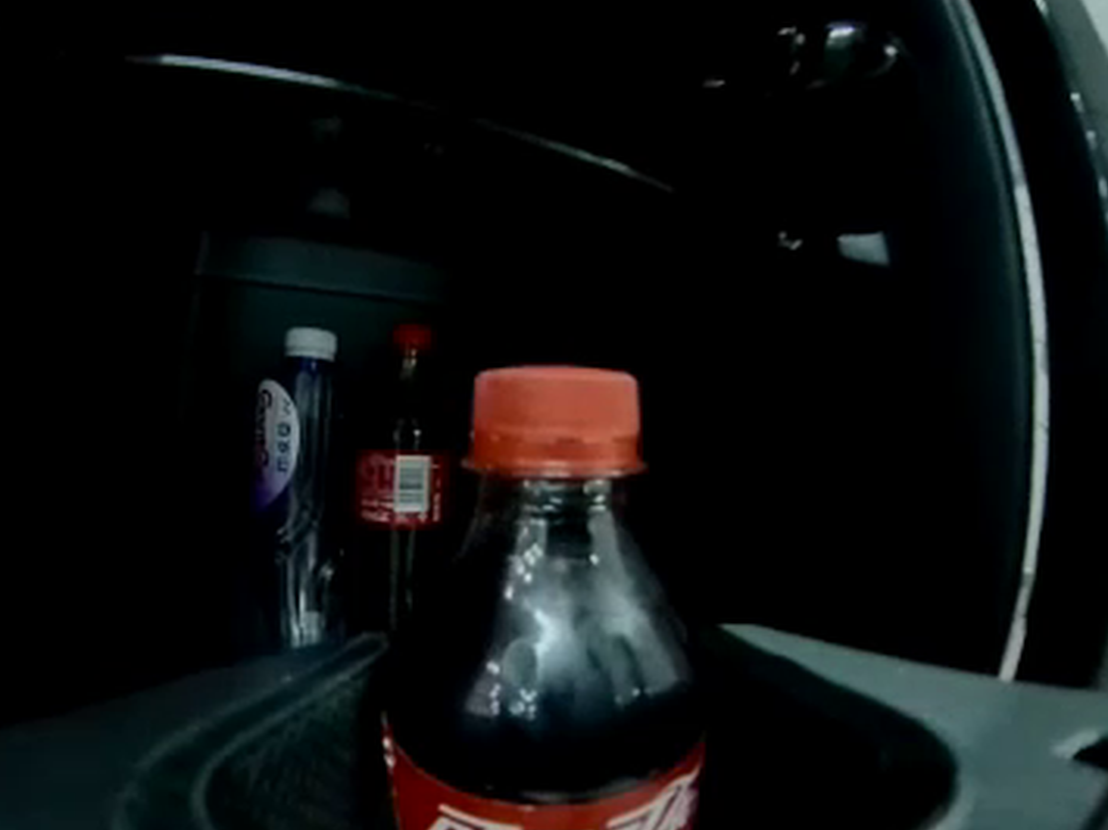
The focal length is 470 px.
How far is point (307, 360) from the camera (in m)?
0.266
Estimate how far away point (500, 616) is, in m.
0.093
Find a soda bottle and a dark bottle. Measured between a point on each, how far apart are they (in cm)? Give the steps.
Soda bottle: pixel (538, 694), depth ≈ 8.4 cm
Dark bottle: pixel (401, 466), depth ≈ 27.5 cm
Offset in the image plane ≈ 8.9 cm
Depth offset = 27.5 - 8.4 = 19.1 cm
Total distance = √(offset in the image plane² + depth offset²) = √(8.9² + 19.1²) = 21.1 cm
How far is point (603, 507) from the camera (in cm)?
10.1
